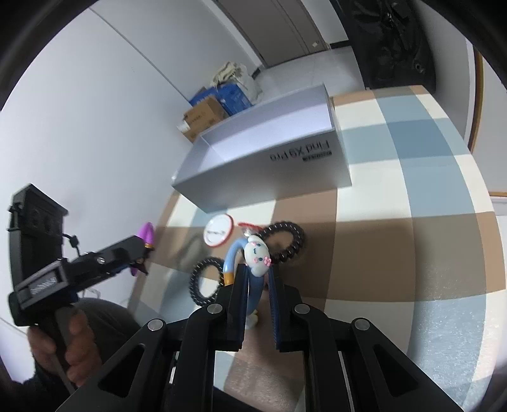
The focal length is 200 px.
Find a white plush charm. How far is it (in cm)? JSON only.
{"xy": [257, 258], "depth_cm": 11.2}
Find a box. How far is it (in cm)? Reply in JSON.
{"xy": [280, 148], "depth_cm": 14.0}
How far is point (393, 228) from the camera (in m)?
0.121
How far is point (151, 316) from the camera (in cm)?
20.7
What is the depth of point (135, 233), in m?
0.920
